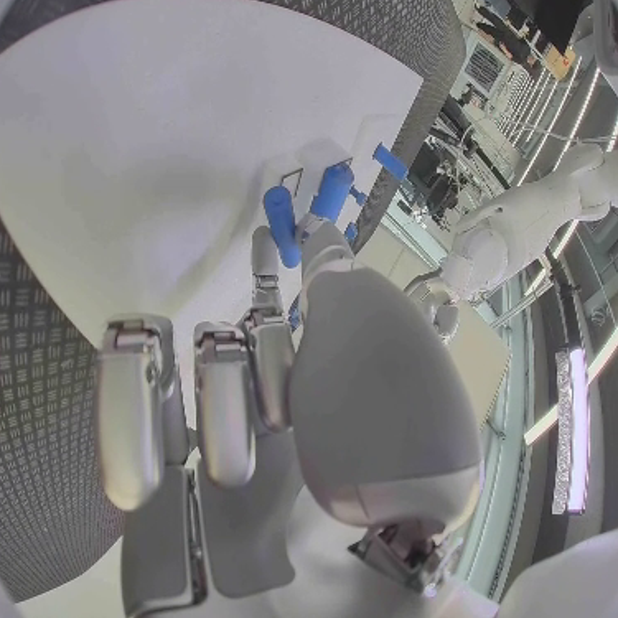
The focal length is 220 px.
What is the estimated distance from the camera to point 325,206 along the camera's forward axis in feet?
0.49

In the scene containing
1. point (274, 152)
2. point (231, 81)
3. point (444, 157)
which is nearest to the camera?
point (231, 81)

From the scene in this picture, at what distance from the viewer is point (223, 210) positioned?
0.352ft

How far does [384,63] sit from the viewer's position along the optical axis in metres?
0.13

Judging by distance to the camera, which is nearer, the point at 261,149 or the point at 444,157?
the point at 261,149

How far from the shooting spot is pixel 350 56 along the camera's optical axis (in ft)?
0.34

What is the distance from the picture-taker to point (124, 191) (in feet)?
0.19

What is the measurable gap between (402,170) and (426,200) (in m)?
1.71

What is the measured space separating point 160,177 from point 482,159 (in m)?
0.90

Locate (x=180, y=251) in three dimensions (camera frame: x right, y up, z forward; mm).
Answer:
(-64, 23, 98)

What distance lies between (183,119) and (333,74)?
3.71 inches

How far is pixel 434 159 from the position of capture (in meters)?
1.40

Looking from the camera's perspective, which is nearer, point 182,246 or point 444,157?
point 182,246

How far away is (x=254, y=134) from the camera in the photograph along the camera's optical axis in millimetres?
92

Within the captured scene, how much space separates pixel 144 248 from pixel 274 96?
0.08 m

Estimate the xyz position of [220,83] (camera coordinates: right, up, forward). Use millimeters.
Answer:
(-34, 68, 62)

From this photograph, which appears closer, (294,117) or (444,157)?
(294,117)

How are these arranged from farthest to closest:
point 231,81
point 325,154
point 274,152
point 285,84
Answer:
1. point 325,154
2. point 274,152
3. point 285,84
4. point 231,81

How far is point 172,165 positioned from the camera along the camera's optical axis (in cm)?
6.8

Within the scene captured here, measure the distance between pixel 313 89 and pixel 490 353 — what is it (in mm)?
1381

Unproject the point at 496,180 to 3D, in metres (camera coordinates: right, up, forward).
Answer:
(0.658, 0.352, 0.551)

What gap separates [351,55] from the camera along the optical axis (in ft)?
0.34

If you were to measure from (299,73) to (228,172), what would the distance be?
0.06 metres
